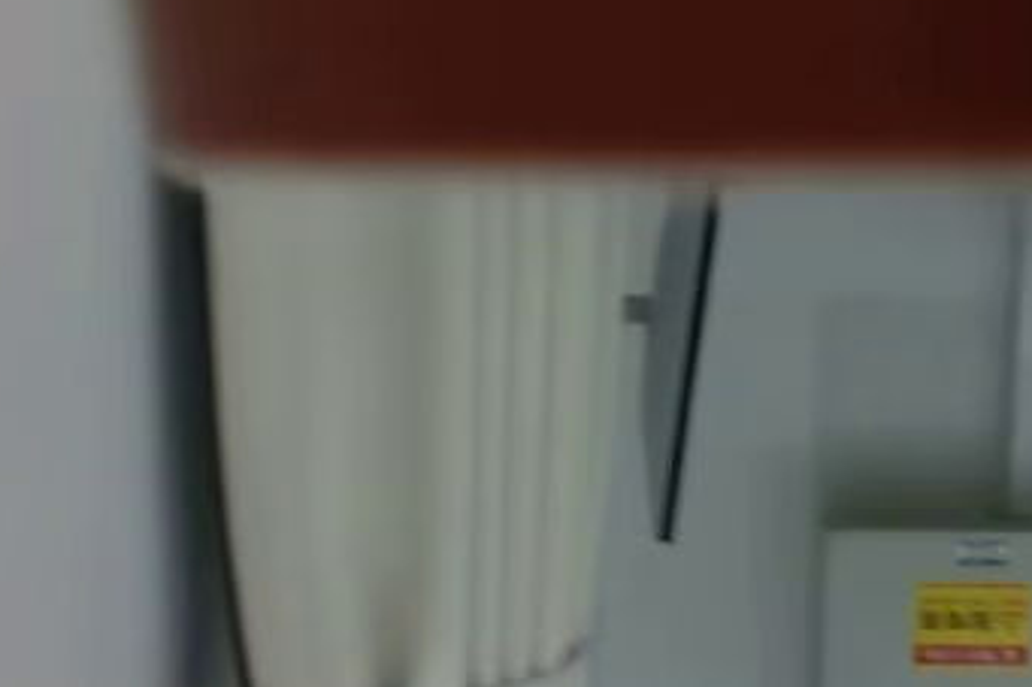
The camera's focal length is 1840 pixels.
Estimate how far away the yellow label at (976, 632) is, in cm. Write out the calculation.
Actual size ≈ 13.9 cm
Edge pixels: (976, 582), (976, 670)
Size in the image = 670 - 582 = 88 px
Distance = focal length · actual size / size in the image = 1840 · 13.9 / 88 = 290.6 cm
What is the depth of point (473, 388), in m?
0.706
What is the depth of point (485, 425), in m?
0.713
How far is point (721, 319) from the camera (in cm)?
291.6
